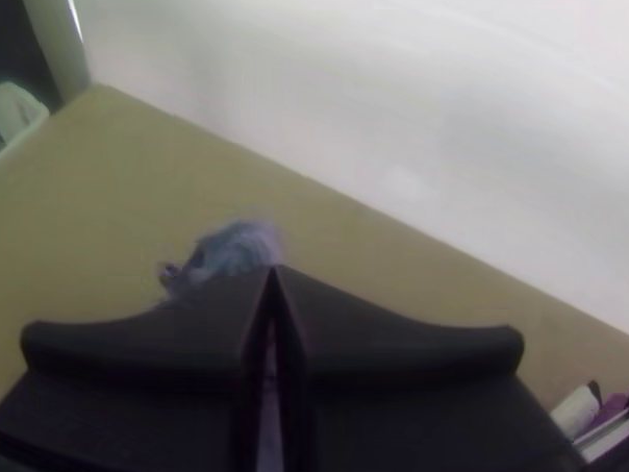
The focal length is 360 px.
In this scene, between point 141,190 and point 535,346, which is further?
point 141,190

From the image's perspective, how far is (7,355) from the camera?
0.30 metres

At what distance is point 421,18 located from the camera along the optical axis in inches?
13.61

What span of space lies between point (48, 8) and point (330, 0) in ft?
3.62

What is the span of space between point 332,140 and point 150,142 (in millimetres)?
295

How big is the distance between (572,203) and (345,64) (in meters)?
0.38

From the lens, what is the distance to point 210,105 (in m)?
0.67

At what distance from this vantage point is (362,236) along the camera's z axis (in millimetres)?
430

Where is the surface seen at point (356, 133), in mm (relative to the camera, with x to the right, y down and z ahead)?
(66, -154, 530)

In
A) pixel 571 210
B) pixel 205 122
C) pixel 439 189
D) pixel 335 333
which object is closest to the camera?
pixel 335 333

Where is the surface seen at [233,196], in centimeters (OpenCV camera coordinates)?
(-10.5, -5.1, 45.6)

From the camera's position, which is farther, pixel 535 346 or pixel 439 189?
pixel 439 189

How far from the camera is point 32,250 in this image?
0.39 m

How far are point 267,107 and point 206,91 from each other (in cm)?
15.4

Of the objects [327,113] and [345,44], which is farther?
[327,113]

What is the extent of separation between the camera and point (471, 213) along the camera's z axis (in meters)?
0.52

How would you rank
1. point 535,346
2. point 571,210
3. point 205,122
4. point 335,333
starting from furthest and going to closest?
point 205,122 → point 571,210 → point 535,346 → point 335,333

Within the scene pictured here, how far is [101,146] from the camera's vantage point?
0.50 metres

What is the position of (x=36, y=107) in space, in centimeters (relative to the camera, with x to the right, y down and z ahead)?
(-59.0, -25.4, 55.6)

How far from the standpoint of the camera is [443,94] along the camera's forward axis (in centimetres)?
40.7

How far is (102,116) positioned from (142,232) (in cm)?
30.3

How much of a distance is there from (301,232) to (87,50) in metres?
0.94

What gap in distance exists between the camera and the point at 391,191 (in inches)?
22.68
